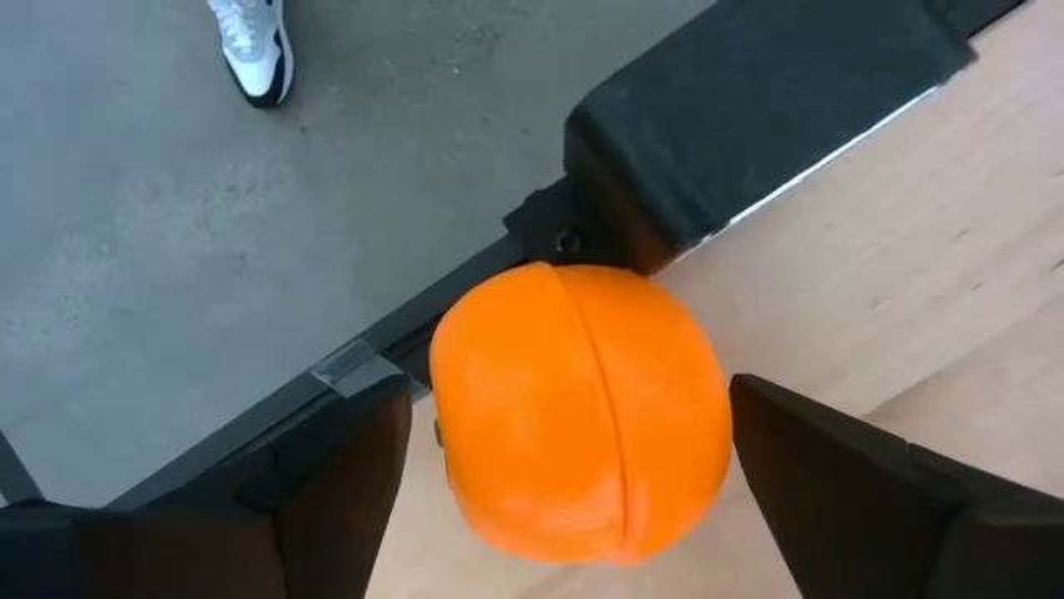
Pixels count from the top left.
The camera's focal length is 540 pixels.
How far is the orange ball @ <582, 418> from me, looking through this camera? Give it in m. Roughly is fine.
Approximately 0.08 metres.
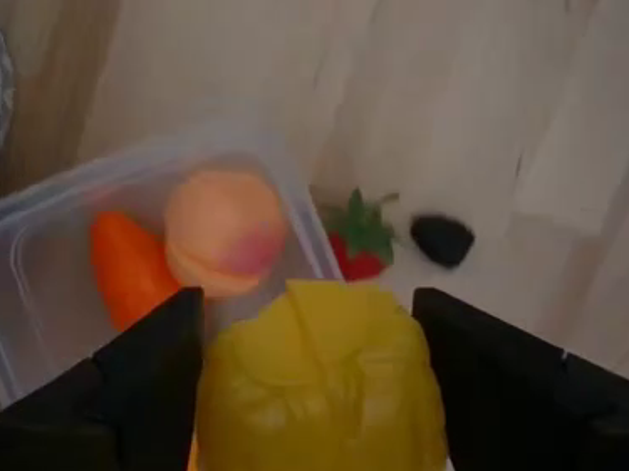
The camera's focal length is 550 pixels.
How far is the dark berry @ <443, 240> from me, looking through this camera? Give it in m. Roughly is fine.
Approximately 0.24 metres.
